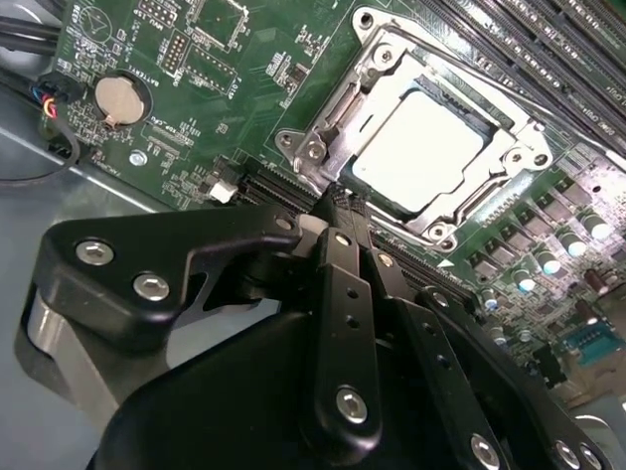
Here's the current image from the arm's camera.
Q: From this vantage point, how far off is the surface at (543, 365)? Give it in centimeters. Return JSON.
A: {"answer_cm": 22.7}
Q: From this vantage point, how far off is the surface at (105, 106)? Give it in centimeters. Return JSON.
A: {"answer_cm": 16.2}
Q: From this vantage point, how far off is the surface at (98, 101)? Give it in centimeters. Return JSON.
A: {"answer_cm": 16.0}
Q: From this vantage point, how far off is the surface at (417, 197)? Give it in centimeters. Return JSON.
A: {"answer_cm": 17.4}
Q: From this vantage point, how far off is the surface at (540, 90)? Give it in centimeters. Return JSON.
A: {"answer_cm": 15.0}
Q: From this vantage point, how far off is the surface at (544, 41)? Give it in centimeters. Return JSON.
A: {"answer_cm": 14.0}
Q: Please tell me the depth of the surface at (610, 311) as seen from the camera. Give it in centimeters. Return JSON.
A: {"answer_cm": 20.1}
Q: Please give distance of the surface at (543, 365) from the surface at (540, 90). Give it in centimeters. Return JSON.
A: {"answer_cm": 15.9}
